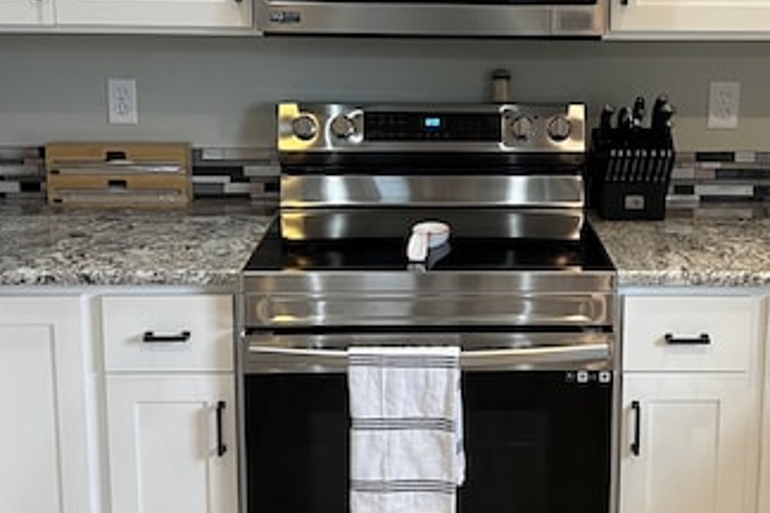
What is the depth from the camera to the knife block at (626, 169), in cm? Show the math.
Edge pixels: (631, 130), (631, 221)
Real size across the view ≈ 21.0 cm
Size in the image = 221 - 130 = 91 px
Focal length ≈ 1120 px
Distance from the camera = focal length * real size / size in the image = 1120 * 21.0 / 91 = 258.5 cm
